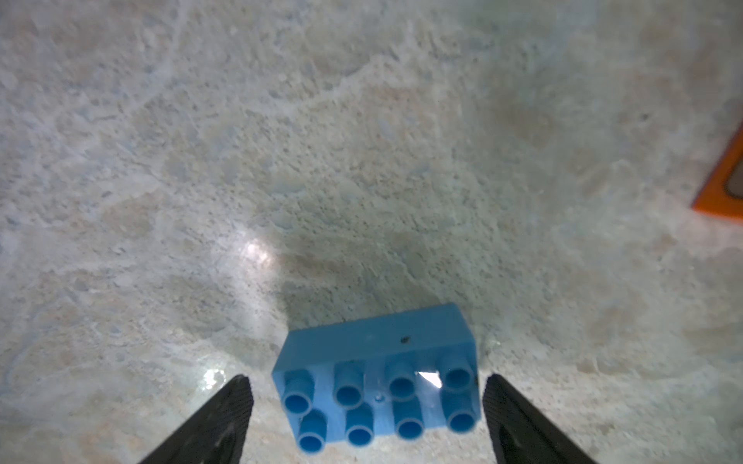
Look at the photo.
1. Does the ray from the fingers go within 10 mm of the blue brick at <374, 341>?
no
